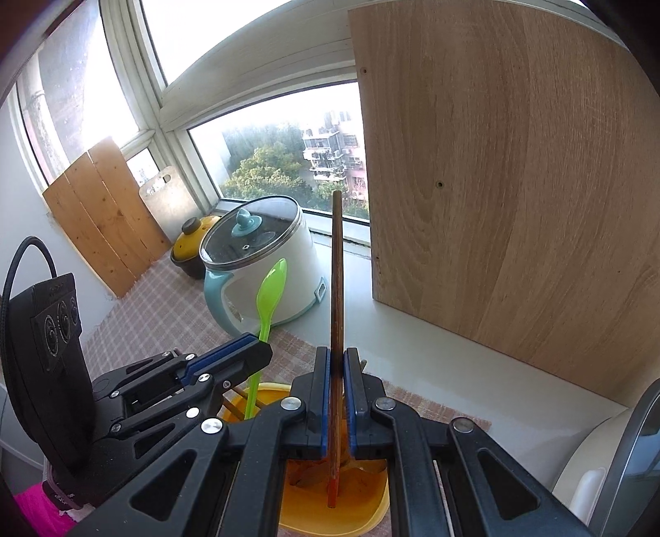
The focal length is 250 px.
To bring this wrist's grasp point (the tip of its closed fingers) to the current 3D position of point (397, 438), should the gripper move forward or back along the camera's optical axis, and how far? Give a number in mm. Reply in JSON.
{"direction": "back", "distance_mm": 67}

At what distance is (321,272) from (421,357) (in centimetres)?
21.3

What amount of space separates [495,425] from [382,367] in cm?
17.9

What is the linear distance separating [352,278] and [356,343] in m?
0.132

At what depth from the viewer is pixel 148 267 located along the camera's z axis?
26.26 inches

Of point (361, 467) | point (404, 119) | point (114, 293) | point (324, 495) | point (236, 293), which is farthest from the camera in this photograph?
point (114, 293)

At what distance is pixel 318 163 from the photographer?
1.527ft

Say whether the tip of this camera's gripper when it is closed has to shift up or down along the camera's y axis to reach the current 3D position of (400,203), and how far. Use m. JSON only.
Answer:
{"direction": "up", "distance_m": 0.133}

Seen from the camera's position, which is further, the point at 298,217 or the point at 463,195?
the point at 298,217

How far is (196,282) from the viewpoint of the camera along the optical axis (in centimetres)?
54.7

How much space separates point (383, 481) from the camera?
0.226m

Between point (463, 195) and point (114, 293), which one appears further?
point (114, 293)

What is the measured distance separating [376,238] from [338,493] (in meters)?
0.329

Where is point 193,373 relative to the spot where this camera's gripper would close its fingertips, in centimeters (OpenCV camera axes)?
(-8.6, 1.6, 0.3)

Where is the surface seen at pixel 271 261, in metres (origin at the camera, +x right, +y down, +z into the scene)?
(-0.080, -0.033, 0.322)

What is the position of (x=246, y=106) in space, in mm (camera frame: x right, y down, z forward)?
(-182, -383, 417)

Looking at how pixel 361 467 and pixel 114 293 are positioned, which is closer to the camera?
pixel 361 467

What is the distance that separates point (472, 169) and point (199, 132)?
0.741m

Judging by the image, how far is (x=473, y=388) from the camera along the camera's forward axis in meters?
0.279

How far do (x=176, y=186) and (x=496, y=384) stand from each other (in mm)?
936

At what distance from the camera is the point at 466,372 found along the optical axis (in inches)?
11.66

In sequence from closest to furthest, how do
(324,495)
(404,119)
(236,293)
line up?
(404,119), (324,495), (236,293)

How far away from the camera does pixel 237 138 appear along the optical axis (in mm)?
522

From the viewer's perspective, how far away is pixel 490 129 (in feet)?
0.524

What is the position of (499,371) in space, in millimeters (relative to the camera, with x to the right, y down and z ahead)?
(231, 117, 281)

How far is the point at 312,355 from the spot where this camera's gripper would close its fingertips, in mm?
247

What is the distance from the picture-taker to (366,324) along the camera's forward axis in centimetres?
38.5
